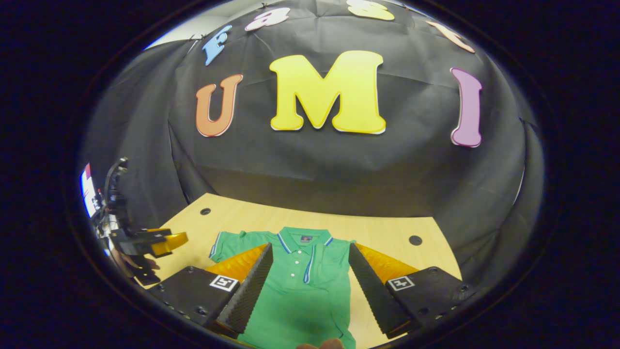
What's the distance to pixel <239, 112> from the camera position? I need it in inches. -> 18 in or so.
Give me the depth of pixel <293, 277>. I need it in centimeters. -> 31 cm, roughly.
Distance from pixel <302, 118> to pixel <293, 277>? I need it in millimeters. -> The distance is about 486 mm.
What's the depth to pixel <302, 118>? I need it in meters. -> Somewhere near 0.42 m.
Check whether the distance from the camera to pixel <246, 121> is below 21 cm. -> no
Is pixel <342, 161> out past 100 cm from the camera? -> no
